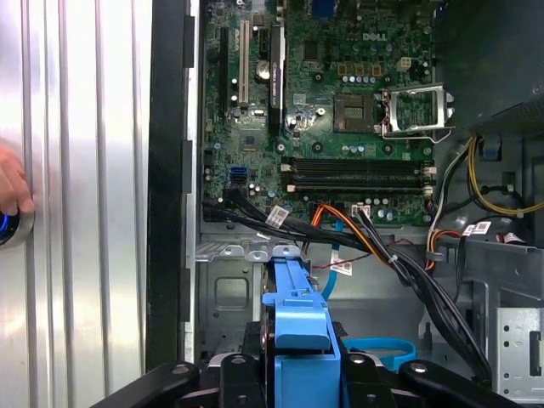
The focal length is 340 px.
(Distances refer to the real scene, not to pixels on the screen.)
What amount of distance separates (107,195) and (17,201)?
0.085 m

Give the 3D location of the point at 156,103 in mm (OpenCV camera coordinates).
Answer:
(-66, -61, 196)

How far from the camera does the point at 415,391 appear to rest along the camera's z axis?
0.342 ft

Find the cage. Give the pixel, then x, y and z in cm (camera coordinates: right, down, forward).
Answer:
[223,290], at (-5.1, 9.0, 36.7)

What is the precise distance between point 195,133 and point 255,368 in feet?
0.472

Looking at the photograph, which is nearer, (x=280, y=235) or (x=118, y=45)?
(x=280, y=235)

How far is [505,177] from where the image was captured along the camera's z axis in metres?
0.373

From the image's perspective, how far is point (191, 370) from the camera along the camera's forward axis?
0.346 feet

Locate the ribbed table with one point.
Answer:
[77,170]

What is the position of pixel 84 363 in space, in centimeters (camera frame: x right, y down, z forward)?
(-20.4, 17.1, 36.7)

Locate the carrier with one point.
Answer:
(302, 319)

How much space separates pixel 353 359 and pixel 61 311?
0.366 metres

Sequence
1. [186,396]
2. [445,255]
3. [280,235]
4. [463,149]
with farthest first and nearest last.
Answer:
[463,149], [445,255], [280,235], [186,396]

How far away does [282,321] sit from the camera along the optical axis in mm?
116

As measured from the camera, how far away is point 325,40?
0.362 meters

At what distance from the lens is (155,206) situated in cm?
19.5

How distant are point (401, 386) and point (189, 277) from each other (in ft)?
0.431

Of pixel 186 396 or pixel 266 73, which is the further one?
pixel 266 73

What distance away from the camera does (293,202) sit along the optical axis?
1.165ft

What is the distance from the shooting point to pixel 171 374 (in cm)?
10.3
